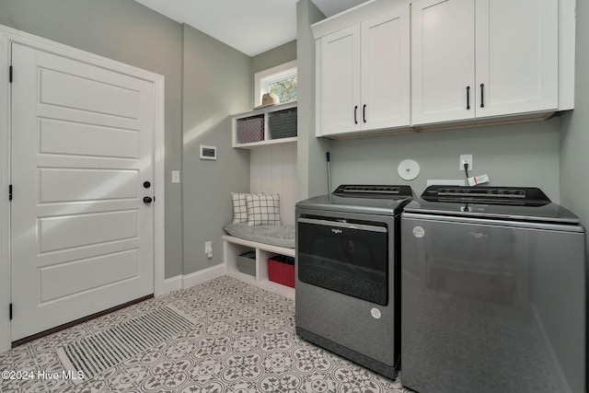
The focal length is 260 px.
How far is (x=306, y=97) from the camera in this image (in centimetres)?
225

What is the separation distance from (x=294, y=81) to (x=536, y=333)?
9.46 ft

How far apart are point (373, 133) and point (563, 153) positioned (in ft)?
3.77

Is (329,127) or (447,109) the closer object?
(447,109)

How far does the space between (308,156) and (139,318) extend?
1.89 m

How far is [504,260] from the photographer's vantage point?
1.13m

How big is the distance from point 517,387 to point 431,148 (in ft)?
4.84

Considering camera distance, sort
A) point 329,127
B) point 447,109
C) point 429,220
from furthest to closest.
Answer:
point 329,127 > point 447,109 > point 429,220

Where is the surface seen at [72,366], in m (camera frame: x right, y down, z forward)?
(-1.30, 1.00, 1.54)

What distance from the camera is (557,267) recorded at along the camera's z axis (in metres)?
1.05

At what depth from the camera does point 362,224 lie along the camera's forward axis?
1.51 metres

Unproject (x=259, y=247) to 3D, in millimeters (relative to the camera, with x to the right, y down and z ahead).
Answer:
(-352, 503, 2615)

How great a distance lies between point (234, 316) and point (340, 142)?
69.9 inches

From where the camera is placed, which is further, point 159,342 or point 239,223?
point 239,223

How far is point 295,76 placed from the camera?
3.00m

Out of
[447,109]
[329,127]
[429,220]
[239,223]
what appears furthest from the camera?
[239,223]

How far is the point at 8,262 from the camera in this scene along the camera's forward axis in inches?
67.4

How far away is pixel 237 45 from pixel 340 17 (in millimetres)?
1461

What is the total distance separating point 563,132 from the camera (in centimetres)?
153

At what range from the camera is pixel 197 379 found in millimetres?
1455

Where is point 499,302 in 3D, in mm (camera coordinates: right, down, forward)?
(884, 457, 1137)

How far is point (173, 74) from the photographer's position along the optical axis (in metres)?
2.56

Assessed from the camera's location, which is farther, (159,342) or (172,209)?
(172,209)
